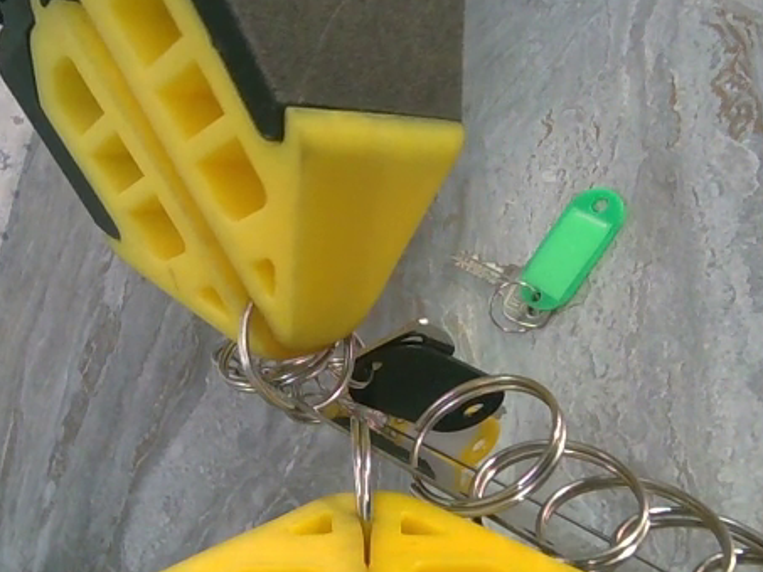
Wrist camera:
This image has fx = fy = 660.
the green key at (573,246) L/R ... right
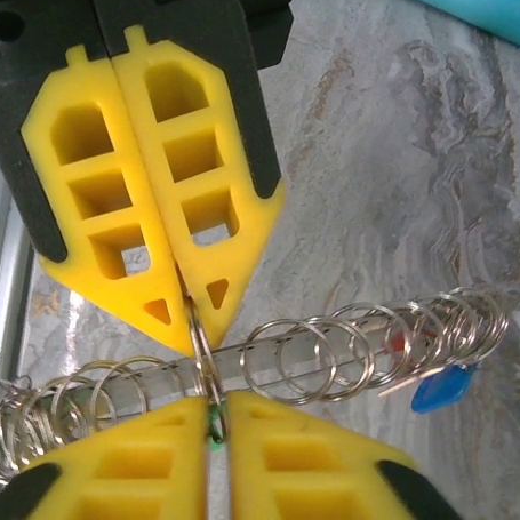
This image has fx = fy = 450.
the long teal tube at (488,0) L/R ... right
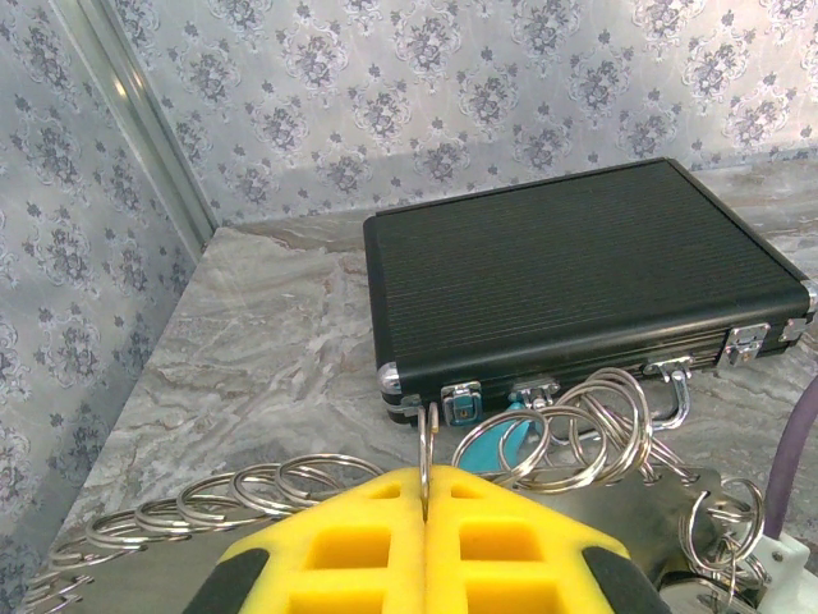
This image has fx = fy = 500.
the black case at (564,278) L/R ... right
